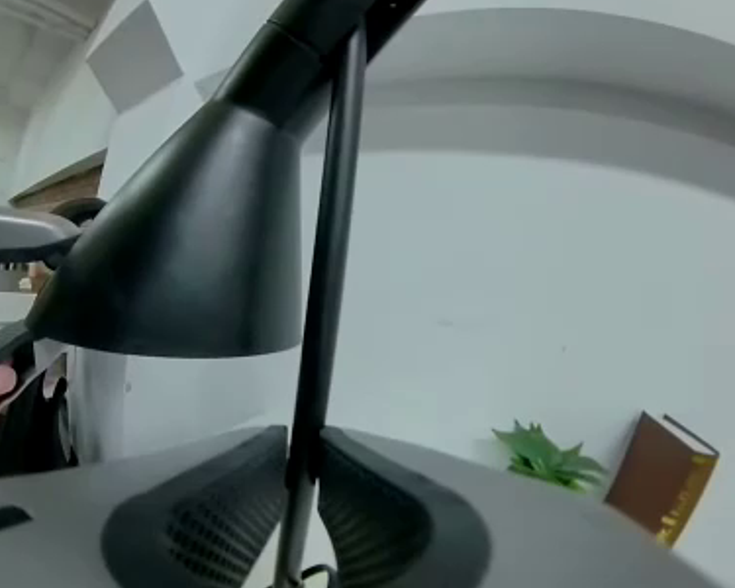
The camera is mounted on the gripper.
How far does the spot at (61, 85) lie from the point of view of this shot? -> 1295 mm.
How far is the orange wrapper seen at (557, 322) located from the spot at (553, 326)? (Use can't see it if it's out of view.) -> can't see it
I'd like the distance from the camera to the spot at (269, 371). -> 580 mm.
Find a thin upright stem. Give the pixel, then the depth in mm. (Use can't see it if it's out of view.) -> (326, 273), 99 mm
